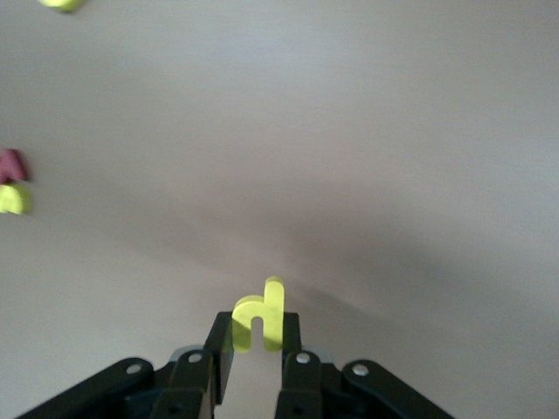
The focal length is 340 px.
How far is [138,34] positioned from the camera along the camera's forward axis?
0.673ft

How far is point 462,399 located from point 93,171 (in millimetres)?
303

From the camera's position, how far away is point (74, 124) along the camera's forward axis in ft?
0.73

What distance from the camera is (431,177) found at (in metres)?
0.21

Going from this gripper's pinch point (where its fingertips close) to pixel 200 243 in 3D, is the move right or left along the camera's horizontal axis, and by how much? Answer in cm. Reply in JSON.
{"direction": "left", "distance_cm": 4.5}

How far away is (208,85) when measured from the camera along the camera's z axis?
8.18 inches

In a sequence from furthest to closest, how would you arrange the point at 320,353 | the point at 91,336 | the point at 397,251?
the point at 91,336 → the point at 397,251 → the point at 320,353

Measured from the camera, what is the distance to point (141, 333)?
25.5cm

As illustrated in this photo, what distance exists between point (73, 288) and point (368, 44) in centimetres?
26.4

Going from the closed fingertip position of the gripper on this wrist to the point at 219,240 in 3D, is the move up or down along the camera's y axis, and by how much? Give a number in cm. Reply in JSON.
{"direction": "up", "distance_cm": 4.0}

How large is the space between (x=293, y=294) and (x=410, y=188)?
0.341ft

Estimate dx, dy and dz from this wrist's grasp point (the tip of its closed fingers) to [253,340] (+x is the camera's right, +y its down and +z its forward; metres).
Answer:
(-0.010, 0.034, 0.082)

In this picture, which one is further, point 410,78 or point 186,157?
point 186,157

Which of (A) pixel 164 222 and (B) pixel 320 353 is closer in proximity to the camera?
(B) pixel 320 353

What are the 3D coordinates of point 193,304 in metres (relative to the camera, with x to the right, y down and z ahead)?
(-0.064, 0.068, 0.244)

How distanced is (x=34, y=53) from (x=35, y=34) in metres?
0.01

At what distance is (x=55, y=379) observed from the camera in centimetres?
27.4

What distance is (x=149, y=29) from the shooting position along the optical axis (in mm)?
204

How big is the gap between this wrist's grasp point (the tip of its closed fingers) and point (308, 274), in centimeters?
7.3

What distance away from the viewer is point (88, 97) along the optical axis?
0.22 m

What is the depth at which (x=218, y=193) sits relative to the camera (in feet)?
0.73

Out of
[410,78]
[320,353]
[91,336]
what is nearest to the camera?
[320,353]

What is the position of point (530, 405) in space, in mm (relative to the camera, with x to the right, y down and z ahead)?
(173, 135, 233)

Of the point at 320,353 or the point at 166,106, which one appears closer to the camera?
the point at 320,353

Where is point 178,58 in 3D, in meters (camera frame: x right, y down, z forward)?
(-0.063, -0.093, 0.206)

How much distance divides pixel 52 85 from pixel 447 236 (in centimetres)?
27.2

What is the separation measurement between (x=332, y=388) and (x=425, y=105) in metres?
0.16
